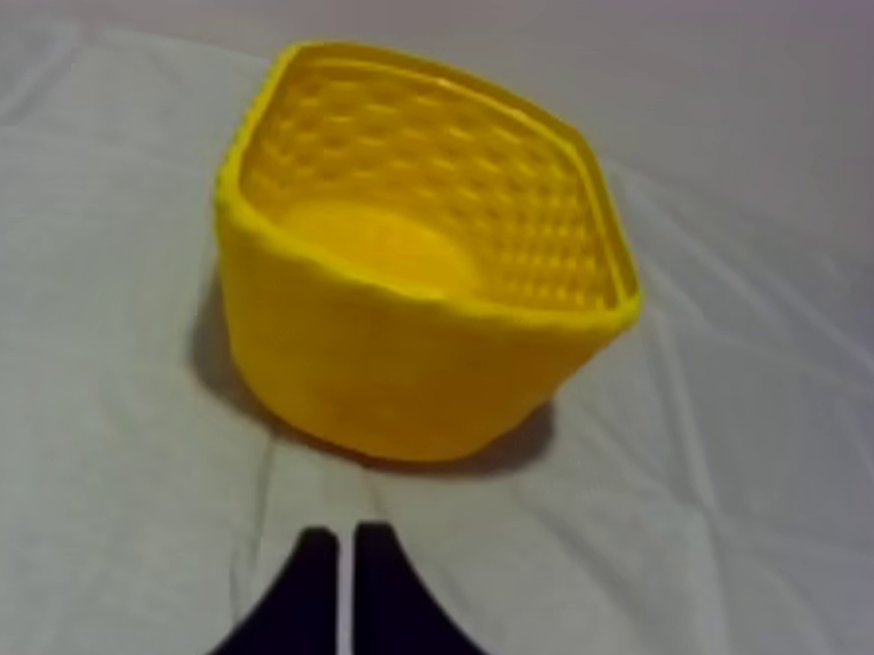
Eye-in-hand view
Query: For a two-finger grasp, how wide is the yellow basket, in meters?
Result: 0.16 meters.
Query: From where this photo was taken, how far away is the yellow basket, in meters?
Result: 0.27 meters.
